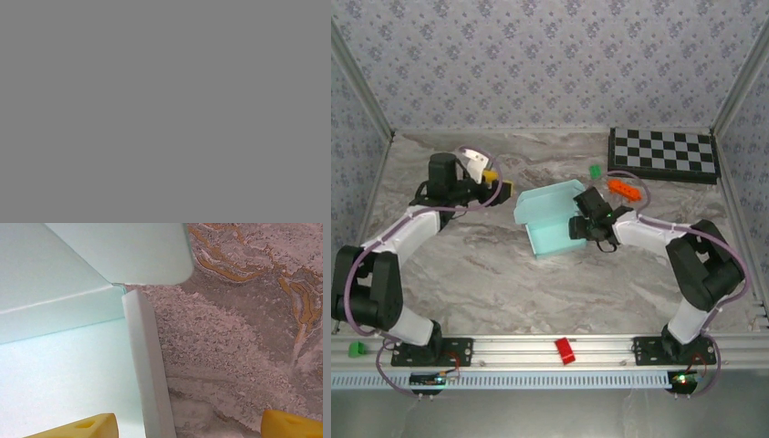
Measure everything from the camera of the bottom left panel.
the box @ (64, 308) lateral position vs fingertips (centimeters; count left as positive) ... 5.5
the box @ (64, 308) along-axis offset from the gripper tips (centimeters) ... 2.7
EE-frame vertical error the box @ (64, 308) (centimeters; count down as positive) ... -4.1
